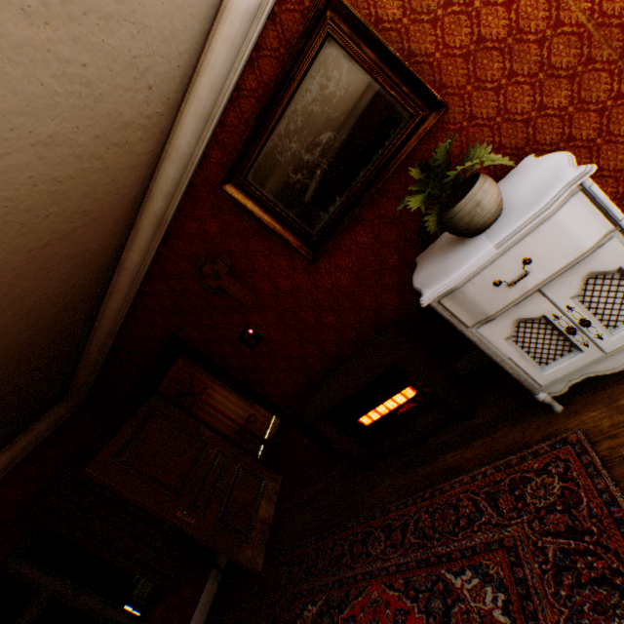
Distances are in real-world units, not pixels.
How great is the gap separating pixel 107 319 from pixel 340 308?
8.65 ft

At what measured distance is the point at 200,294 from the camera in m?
3.14

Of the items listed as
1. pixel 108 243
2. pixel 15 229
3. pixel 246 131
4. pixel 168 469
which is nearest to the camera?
pixel 15 229

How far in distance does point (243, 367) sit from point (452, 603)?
2.58 m

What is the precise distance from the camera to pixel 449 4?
1.74 meters

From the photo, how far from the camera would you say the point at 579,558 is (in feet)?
4.84

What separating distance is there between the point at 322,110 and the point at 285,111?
10.3 inches

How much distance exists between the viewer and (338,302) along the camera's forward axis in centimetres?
285

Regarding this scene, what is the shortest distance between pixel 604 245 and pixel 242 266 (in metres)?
2.46

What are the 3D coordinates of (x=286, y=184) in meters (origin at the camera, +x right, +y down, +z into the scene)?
(-0.20, -0.98, 2.40)

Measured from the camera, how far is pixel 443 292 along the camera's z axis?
1747 millimetres

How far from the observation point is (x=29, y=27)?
1.14m

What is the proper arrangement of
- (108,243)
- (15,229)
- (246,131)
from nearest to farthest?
(15,229), (246,131), (108,243)

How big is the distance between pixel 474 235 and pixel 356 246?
0.96m

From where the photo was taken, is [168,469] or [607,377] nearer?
[607,377]

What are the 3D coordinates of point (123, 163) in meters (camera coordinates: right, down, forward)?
(-1.26, -1.00, 2.09)

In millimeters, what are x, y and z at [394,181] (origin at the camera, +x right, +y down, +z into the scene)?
(594, -939, 2250)

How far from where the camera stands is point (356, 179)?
2279mm

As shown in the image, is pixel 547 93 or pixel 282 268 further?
pixel 282 268

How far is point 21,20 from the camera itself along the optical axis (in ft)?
3.62

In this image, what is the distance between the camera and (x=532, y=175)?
1704mm

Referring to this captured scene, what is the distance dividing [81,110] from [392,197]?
1.90 metres
